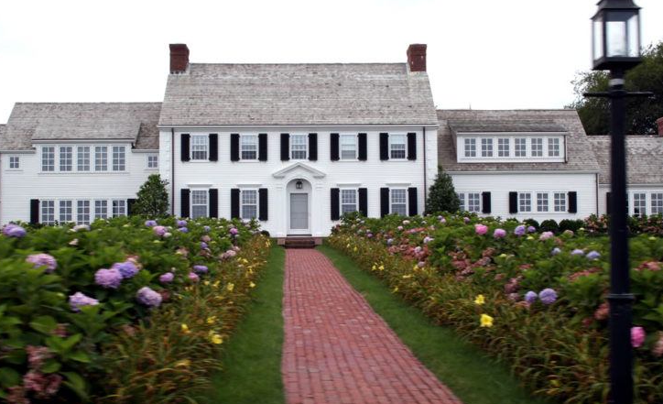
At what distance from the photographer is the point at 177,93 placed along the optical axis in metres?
29.4

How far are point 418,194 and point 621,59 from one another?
2430cm

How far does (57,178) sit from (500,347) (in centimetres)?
2719

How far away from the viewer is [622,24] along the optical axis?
4.24 meters

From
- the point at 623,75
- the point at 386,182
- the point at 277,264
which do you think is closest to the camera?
the point at 623,75

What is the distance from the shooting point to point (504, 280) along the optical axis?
811 cm

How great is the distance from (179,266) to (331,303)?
3793 millimetres

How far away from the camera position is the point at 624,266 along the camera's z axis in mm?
4223

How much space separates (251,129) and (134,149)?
593 cm

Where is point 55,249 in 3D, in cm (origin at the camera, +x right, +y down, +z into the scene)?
(-253, 44, 566)

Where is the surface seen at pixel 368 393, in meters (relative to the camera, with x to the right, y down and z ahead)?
(0.34, 1.74, 5.61)

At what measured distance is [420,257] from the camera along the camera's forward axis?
11.7 meters

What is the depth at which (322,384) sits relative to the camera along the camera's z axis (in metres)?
5.90

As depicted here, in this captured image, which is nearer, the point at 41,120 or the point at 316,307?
the point at 316,307

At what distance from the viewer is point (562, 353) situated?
5361mm

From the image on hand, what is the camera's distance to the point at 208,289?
824 centimetres

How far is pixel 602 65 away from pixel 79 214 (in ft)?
93.5

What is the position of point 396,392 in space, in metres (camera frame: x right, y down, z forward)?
(0.60, 1.74, 5.66)

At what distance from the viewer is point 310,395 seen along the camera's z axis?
219 inches

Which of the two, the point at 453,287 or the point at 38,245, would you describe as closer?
the point at 38,245

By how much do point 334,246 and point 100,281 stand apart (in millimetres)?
17830

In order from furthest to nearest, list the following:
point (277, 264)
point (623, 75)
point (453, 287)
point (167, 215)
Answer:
point (167, 215)
point (277, 264)
point (453, 287)
point (623, 75)

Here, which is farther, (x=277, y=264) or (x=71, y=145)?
(x=71, y=145)
